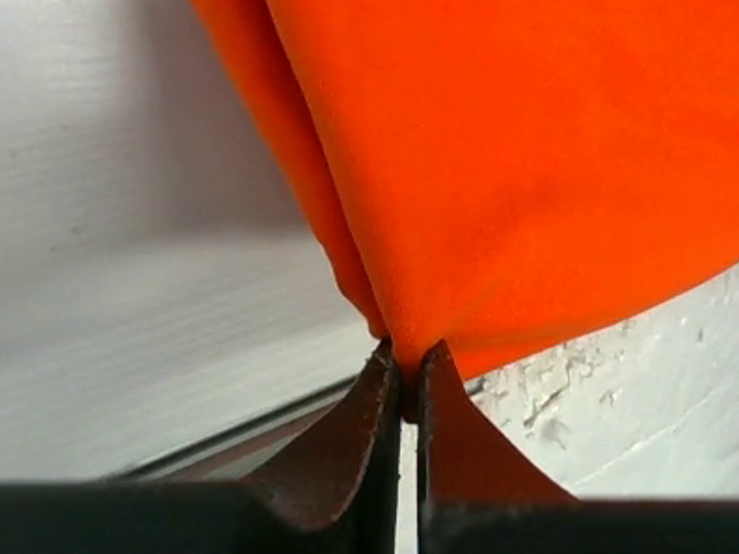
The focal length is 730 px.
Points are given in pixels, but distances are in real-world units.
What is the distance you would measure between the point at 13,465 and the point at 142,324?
0.156 feet

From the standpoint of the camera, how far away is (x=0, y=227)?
175mm

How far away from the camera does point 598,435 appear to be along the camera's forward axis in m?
0.331

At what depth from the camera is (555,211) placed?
190 mm

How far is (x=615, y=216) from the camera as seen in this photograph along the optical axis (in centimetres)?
20.3

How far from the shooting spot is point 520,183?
7.29 inches

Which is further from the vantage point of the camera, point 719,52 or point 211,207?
point 719,52

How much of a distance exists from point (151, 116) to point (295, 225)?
52 mm

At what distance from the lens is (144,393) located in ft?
0.688

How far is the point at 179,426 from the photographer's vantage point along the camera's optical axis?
0.220 m

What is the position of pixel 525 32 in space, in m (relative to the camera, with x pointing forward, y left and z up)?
(0.195, -0.043, 0.068)

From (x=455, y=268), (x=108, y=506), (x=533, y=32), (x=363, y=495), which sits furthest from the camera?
(x=533, y=32)

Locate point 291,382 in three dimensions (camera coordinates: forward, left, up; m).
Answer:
(0.235, 0.024, -0.033)

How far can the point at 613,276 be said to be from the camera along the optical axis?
20.1cm

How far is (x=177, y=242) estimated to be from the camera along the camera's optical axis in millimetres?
199

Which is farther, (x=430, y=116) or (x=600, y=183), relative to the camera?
(x=600, y=183)

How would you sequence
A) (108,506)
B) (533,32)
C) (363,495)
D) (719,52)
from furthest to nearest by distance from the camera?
(719,52) → (533,32) → (363,495) → (108,506)

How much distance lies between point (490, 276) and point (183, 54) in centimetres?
9.3

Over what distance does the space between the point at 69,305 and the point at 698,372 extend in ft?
1.005

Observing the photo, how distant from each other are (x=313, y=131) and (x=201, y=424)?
0.102 m

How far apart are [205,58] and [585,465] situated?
25.1 cm

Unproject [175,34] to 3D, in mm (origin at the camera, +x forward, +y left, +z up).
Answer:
(180, 46, 59)

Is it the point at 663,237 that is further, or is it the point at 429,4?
the point at 663,237
